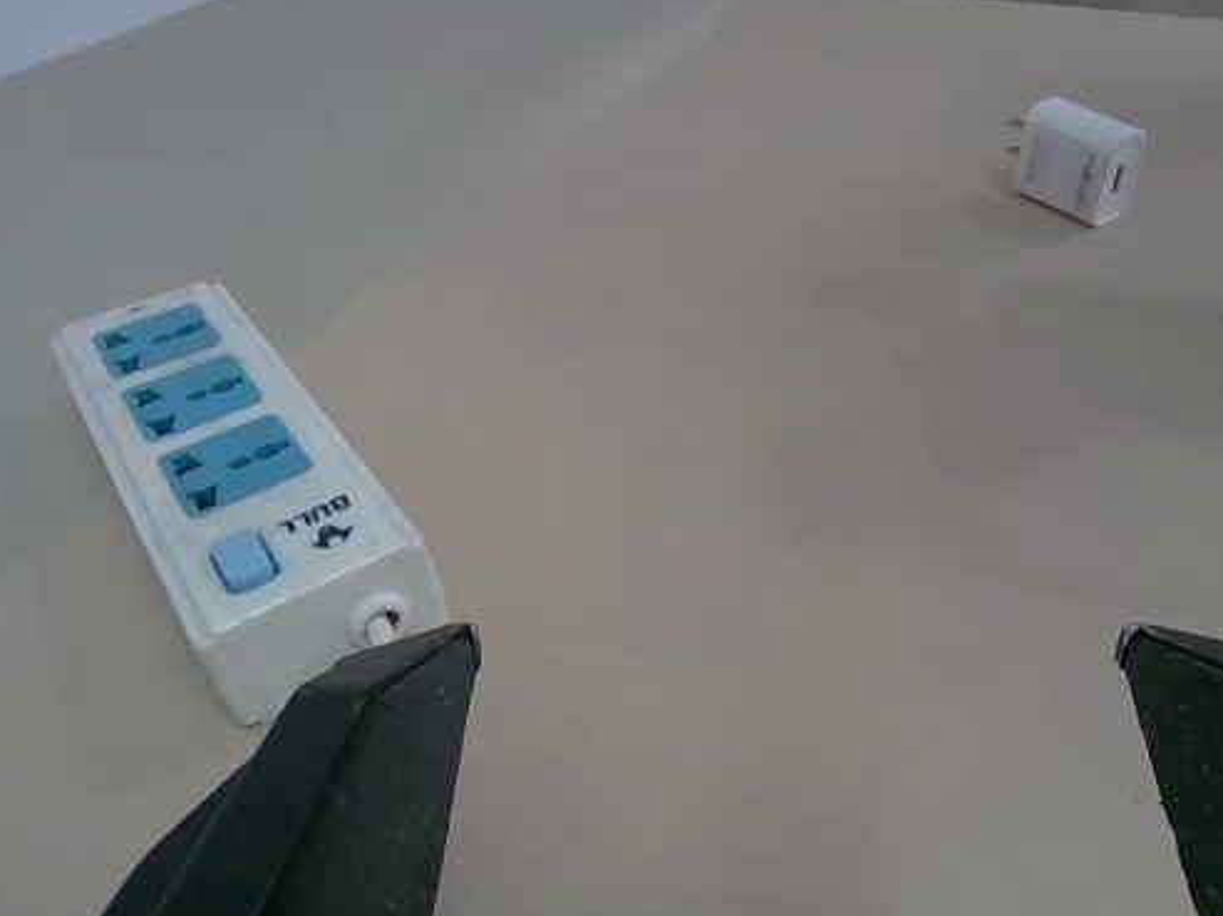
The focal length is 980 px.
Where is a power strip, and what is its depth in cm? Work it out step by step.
Pixel: (291, 567)
Endpoints: (139, 536), (341, 435)
Size in pixels = sqrt((341 - 139)^2 + (536 - 435)^2) = 226 px
Physical size: about 5.3 cm
Distance = focal length * physical size / size in pixels = 980 * 5.3 / 226 = 23.0 cm
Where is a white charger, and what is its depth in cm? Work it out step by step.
Pixel: (1080, 157)
Endpoints: (1023, 140), (1134, 184)
Size in pixels = sqrt((1134 - 1023)^2 + (184 - 140)^2) = 119 px
Physical size: about 4.8 cm
Distance = focal length * physical size / size in pixels = 980 * 4.8 / 119 = 39.5 cm
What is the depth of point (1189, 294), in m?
0.360
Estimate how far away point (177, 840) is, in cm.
6.4
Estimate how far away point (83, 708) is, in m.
0.243
